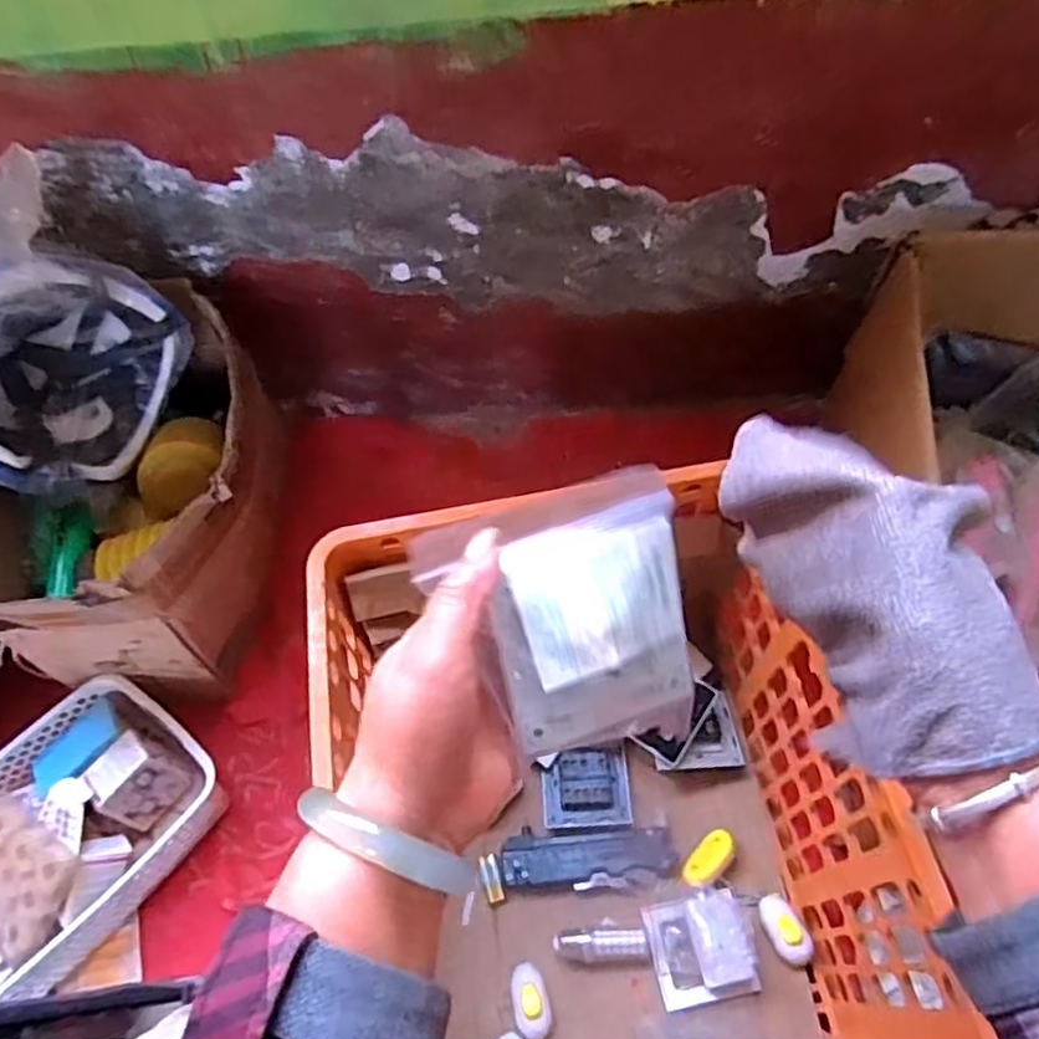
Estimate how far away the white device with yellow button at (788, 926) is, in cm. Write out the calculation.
Opposite edges: (766, 895), (805, 967)
Actual size ≈ 7.5 cm
Size in the image = √((805 − 766)² + (967 − 895)²) = 82 px
Focal length ≈ 770 px
Distance = focal length × actual size ÷ size in the image = 770 × 7.5 ÷ 82 = 70.4 cm
